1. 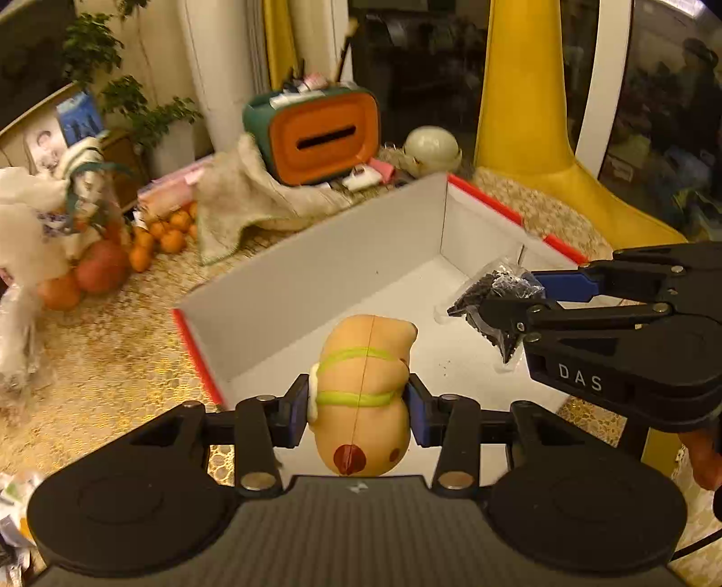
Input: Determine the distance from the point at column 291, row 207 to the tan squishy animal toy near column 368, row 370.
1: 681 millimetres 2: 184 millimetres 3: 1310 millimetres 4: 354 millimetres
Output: 4
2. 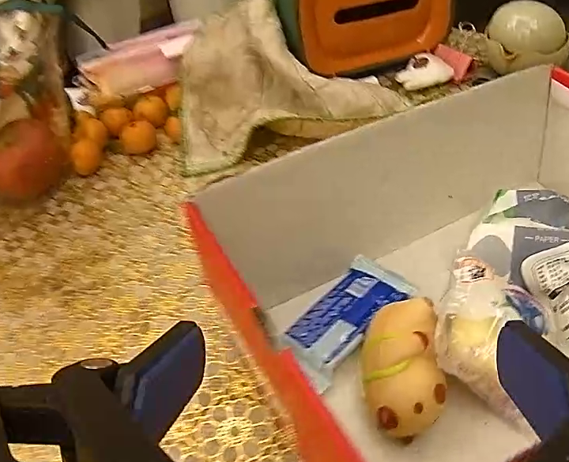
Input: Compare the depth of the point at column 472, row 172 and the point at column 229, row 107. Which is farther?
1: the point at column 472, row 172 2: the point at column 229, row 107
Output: 2
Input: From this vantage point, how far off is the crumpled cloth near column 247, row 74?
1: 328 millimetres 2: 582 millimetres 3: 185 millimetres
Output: 2
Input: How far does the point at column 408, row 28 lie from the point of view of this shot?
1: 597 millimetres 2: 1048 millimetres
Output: 1
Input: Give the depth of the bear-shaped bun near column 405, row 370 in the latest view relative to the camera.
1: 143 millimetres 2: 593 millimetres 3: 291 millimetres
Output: 3
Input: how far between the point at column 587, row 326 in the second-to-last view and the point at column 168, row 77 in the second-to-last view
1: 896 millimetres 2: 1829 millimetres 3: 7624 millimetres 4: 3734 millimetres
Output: 2
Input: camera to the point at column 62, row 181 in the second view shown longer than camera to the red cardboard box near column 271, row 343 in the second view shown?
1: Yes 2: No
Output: 1
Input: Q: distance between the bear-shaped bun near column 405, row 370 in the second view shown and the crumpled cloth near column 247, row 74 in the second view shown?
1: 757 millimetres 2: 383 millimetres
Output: 2
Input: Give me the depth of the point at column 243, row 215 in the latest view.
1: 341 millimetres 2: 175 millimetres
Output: 1
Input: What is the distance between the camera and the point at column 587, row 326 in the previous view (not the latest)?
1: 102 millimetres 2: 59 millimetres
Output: 1
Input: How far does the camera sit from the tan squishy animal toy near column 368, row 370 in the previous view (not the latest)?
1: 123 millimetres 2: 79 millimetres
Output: 1
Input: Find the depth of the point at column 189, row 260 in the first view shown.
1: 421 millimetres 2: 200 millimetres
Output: 1
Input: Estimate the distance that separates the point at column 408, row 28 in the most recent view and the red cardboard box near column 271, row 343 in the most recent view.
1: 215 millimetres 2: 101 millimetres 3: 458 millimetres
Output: 3
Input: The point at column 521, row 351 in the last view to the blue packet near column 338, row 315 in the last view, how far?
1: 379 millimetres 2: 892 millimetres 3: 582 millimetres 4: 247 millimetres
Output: 4
